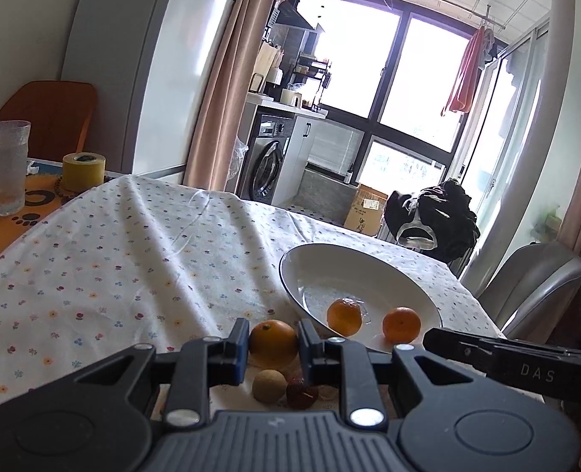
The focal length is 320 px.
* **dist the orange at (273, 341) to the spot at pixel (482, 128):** 2413 mm
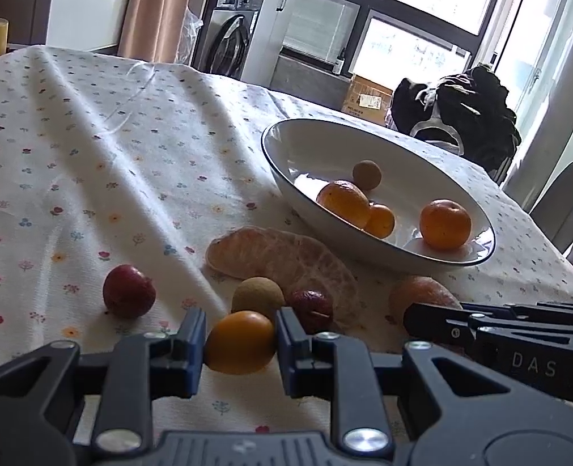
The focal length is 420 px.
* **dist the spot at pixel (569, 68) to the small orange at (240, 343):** 1451 mm
